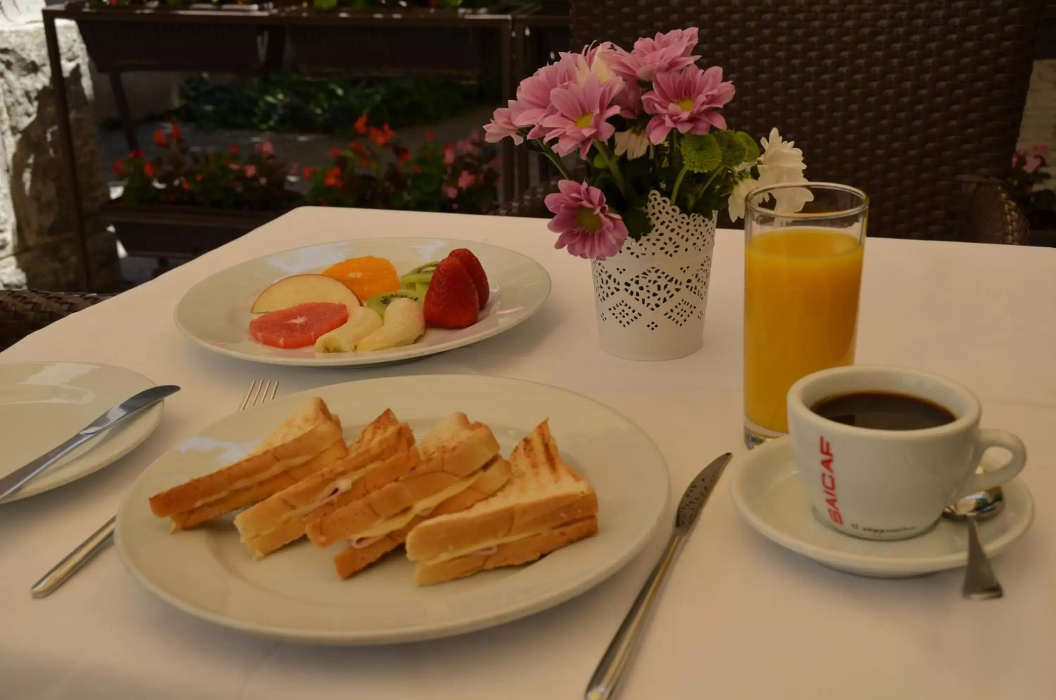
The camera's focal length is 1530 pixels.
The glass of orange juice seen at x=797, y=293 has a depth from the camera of 32.4in.
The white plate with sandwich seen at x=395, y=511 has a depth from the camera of 28.0in.
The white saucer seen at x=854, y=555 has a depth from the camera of 26.9in.
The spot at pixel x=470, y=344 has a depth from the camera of 38.1in.
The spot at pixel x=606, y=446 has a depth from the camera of 31.1in.
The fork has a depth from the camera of 30.0in.
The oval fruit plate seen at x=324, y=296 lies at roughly 41.5in from the camera.
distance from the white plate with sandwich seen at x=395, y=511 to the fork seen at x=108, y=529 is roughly 6.2in
